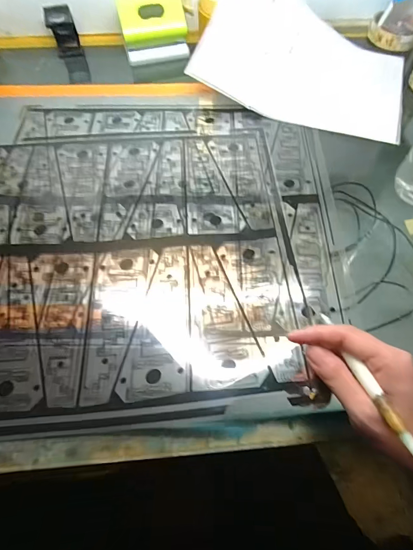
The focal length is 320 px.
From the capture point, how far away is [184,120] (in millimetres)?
446

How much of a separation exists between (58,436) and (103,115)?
40.4 centimetres

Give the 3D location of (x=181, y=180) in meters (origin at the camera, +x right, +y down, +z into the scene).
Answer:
(-0.030, -0.116, 0.393)

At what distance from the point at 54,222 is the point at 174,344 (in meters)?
0.201

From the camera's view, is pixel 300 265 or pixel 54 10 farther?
pixel 54 10

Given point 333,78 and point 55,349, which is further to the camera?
point 333,78

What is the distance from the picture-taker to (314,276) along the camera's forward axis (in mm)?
326

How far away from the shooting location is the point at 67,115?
455 millimetres

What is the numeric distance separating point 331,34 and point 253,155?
28.9 cm

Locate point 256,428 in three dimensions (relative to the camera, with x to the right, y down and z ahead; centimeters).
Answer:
(4.3, 12.9, 26.8)

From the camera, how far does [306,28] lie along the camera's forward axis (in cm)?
49.3

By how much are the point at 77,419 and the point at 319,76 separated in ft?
1.783

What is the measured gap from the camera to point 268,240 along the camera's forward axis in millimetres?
339

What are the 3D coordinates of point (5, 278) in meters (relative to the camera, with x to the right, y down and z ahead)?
(-0.205, 0.003, 0.334)

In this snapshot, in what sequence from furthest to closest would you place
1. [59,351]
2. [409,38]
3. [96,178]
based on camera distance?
[409,38]
[96,178]
[59,351]

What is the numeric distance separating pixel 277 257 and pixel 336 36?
43.4 centimetres

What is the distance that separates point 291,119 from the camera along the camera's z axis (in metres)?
0.445

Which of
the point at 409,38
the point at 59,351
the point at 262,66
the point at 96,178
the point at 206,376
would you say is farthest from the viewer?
the point at 409,38

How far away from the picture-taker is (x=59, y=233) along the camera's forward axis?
358 mm

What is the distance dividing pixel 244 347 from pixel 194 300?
71 millimetres

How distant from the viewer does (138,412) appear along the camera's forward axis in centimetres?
26.9

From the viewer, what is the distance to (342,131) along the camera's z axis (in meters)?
0.435

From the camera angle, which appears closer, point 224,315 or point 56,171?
point 224,315
